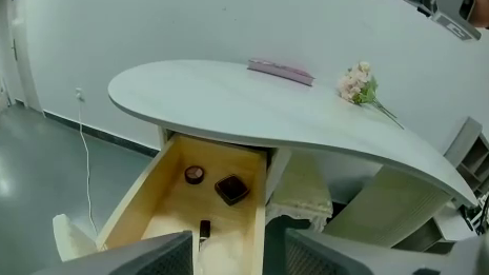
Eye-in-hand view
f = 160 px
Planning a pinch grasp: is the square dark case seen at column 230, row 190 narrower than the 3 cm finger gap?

no

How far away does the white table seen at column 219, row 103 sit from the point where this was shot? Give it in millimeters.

roughly 217 mm

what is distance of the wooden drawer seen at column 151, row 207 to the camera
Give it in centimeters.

roughly 28.4 cm

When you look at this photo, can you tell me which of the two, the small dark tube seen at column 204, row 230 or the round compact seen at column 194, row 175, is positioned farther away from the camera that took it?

the round compact

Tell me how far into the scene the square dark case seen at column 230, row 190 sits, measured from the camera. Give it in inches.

roughly 14.4 in

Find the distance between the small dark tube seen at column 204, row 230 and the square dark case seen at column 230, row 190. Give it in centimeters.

roughly 11.1 cm

